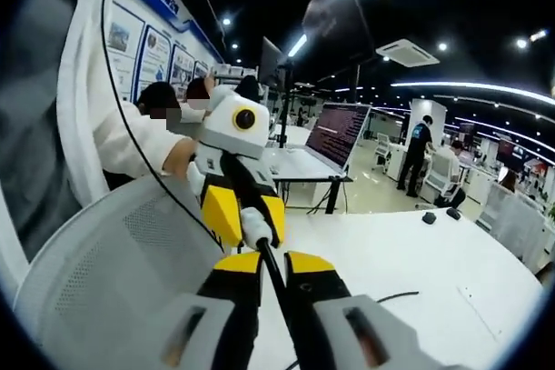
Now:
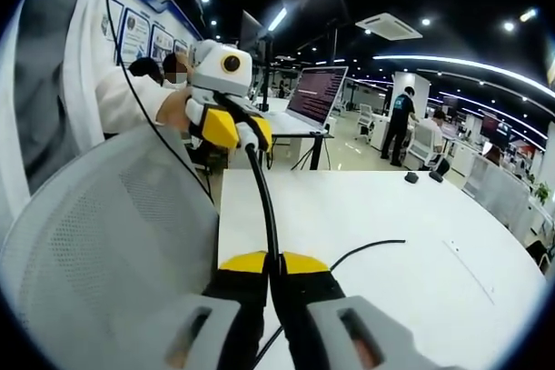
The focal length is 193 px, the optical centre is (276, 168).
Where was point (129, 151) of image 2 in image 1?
[132, 205]
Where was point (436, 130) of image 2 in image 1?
[453, 159]
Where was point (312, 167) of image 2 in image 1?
[327, 211]
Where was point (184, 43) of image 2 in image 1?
[205, 65]
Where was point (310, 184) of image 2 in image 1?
[325, 231]
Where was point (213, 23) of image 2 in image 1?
[234, 46]
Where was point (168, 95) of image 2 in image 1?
[175, 143]
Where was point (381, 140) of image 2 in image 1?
[397, 170]
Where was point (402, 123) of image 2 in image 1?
[420, 152]
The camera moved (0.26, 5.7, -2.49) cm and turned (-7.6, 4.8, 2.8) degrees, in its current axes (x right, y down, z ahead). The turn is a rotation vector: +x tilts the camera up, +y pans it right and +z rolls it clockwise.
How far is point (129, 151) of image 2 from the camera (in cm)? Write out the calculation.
Match in image 1: (132, 205)
Lens distortion: too large to triangulate
Estimated depth: about 21.1 cm
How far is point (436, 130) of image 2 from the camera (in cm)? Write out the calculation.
Match in image 1: (453, 159)
Lens distortion: too large to triangulate
Estimated depth: about 203.8 cm
